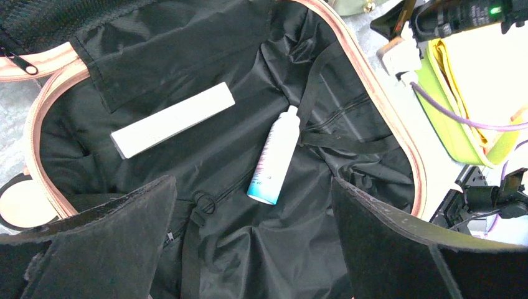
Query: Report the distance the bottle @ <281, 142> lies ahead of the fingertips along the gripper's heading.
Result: 0.183 m.
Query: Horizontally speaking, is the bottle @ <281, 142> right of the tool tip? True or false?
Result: True.
